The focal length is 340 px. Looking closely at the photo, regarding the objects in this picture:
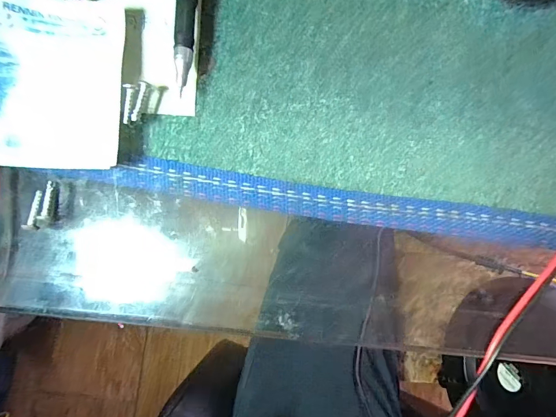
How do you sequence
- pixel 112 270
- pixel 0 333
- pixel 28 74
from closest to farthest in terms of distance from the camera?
pixel 28 74 < pixel 112 270 < pixel 0 333

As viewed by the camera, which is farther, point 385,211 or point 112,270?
point 112,270

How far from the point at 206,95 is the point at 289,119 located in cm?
3.8

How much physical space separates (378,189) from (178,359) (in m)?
0.815

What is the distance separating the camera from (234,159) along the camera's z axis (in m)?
0.151

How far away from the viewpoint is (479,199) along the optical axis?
0.153 meters

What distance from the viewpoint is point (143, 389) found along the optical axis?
81.3 centimetres

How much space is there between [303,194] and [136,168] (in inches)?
2.90

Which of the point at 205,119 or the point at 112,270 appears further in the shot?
the point at 112,270

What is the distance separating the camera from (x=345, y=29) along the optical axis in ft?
0.500

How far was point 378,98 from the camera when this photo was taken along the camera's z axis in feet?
0.495

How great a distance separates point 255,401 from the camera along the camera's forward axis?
0.332 meters

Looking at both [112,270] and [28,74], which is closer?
[28,74]

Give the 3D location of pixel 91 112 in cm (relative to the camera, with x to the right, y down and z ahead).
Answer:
(-7.5, -3.9, 13.6)

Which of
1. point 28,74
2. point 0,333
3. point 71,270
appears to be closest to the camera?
point 28,74

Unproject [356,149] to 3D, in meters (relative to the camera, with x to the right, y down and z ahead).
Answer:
(0.035, -0.026, 0.151)

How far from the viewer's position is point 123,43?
141 millimetres

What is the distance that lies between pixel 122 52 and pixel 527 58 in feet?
0.581

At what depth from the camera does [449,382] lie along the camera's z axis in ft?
1.299

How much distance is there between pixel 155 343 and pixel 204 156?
801 millimetres

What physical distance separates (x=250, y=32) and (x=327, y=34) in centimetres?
3.5

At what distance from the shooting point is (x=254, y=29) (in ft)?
0.499

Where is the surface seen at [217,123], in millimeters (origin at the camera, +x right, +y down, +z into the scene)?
(-27, -38, 150)
